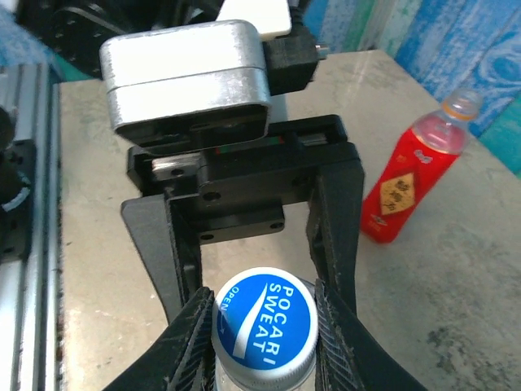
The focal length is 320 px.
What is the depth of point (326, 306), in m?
0.082
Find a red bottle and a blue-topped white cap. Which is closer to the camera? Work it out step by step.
Red bottle: pixel (433, 142), depth ≈ 30.2 cm
Blue-topped white cap: pixel (275, 305), depth ≈ 7.7 cm
Comparison: 7.7 < 30.2
Answer: blue-topped white cap
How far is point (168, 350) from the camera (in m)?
0.063
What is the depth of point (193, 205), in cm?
15.3
